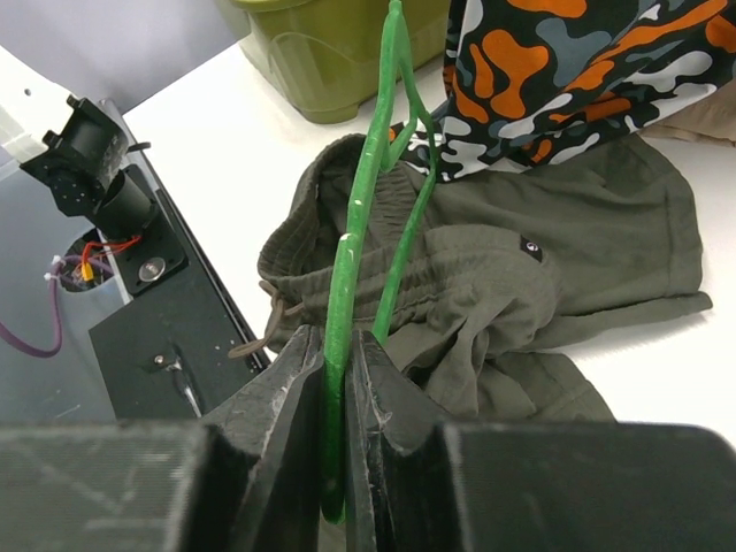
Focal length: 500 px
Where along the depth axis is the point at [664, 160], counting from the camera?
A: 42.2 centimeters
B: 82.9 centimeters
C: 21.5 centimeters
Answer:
A
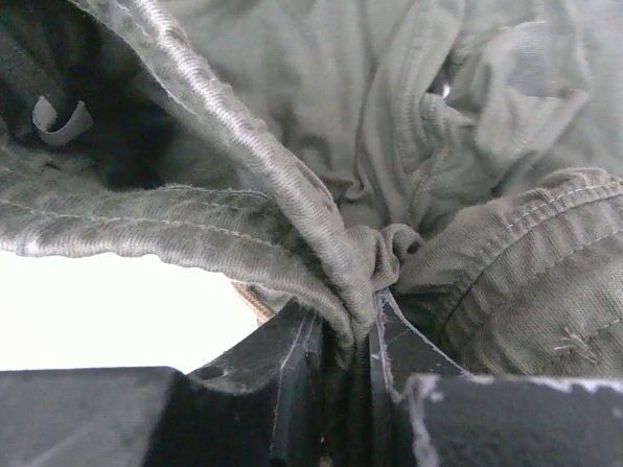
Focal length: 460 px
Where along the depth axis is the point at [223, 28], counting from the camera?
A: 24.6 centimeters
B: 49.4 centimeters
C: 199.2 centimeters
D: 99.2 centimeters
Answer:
A
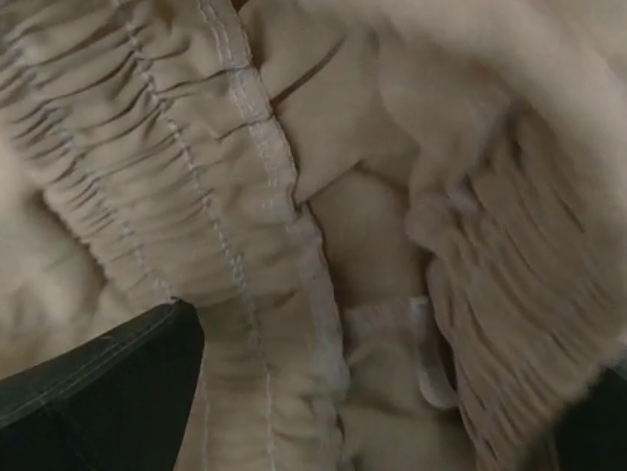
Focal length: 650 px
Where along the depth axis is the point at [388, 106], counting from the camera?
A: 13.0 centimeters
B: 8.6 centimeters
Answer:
A
